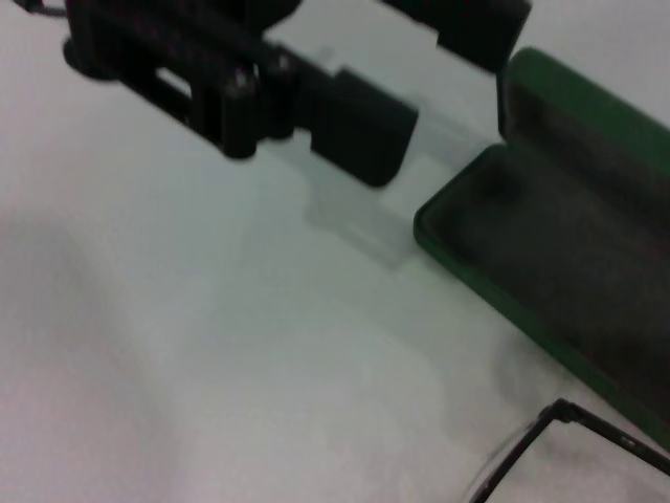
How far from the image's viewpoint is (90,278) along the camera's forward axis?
303 mm

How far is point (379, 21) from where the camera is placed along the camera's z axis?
14.45 inches

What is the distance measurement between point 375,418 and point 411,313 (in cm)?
4.9

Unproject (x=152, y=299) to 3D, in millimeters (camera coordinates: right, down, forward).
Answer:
(-88, 21, 295)

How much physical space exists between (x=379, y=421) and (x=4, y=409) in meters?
0.16

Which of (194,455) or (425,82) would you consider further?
(425,82)

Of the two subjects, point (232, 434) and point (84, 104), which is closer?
point (232, 434)

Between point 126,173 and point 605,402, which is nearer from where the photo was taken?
point 605,402

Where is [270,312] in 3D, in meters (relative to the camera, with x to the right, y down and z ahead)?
(-0.032, 0.027, 0.287)

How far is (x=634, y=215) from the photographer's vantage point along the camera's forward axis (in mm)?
268

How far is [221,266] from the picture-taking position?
0.30m

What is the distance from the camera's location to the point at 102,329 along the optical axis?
29.0 centimetres

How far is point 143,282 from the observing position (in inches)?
11.82

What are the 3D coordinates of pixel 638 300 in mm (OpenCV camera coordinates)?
(120, 19, 259)

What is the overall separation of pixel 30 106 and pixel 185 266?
14.1 centimetres

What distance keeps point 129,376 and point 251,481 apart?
72 mm

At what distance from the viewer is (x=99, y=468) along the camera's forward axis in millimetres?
261

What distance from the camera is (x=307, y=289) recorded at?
29.1 centimetres

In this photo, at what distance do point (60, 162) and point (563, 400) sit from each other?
0.892 feet

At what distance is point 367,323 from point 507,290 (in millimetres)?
61

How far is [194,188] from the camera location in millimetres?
325
